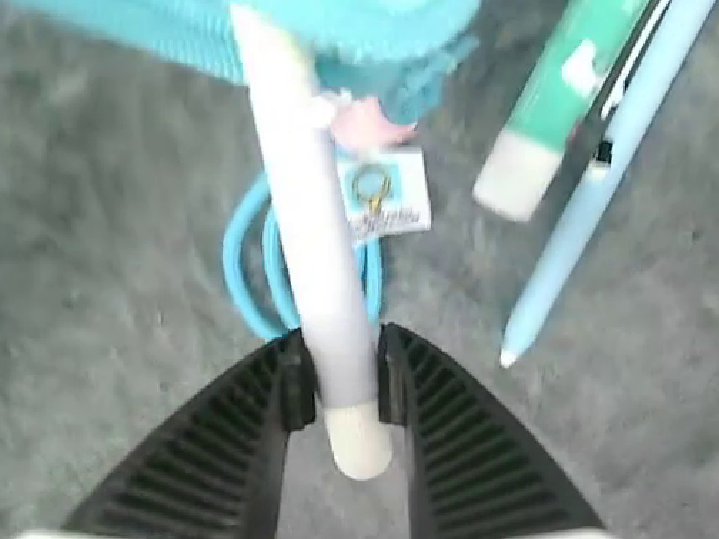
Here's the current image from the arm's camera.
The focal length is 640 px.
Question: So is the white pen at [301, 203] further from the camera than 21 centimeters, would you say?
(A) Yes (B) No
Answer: (B) No

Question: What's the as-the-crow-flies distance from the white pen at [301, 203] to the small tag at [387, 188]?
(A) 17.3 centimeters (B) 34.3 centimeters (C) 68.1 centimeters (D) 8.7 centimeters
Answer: (D) 8.7 centimeters

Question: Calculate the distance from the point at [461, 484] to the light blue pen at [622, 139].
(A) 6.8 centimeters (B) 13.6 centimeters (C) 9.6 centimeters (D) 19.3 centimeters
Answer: (B) 13.6 centimeters

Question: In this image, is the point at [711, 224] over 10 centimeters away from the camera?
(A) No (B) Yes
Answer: (B) Yes

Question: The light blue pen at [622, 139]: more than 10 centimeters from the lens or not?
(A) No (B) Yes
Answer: (B) Yes

